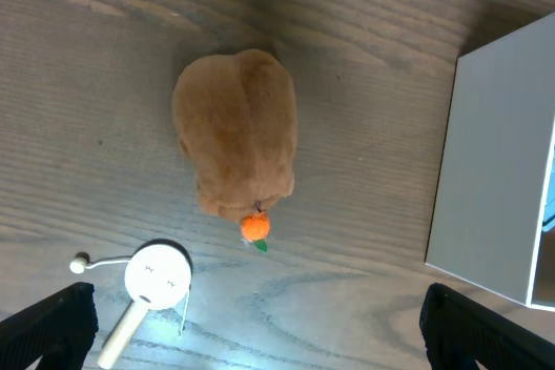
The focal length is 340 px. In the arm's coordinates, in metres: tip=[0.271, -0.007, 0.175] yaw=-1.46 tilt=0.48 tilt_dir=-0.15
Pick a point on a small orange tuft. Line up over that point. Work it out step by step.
Small orange tuft: pixel (257, 222)
Going straight down, the gripper lands at: (222, 224)
Error right in the image ≈ 0.021 m
Error up in the image ≈ 0.008 m
Image right, in the arm's axes = (cos(yaw), sin(yaw)) = (cos(-1.46), sin(-1.46)) = (0.111, -0.994)
Image up, in the arm's axes = (-sin(yaw), cos(yaw)) = (0.994, 0.111)
Move = error right × image right + error up × image up = 0.021 × (0.111, -0.994) + 0.008 × (0.994, 0.111) = (0.010, -0.020) m
Target = tip + move = (0.271, -0.007) + (0.010, -0.020) = (0.281, -0.027) m
Length of the move = √(0.010² + (-0.020)²) = 0.022 m
Lined up to begin with (within 0.02 m)? 0.022 ≥ 0.02, so no
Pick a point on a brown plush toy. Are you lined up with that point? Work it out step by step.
Brown plush toy: pixel (233, 100)
Going straight down, the gripper lands at: (222, 224)
Error right in the image ≈ 0.002 m
Error up in the image ≈ 0.081 m
Image right, in the arm's axes = (cos(yaw), sin(yaw)) = (cos(-1.46), sin(-1.46)) = (0.111, -0.994)
Image up, in the arm's axes = (-sin(yaw), cos(yaw)) = (0.994, 0.111)
Move = error right × image right + error up × image up = 0.002 × (0.111, -0.994) + 0.081 × (0.994, 0.111) = (0.081, 0.007) m
Target = tip + move = (0.271, -0.007) + (0.081, 0.007) = (0.352, 0.000) m
Length of the move = √(0.081² + 0.007²) = 0.081 m
Lined up (within 0.02 m)? 0.081 ≥ 0.02, so no
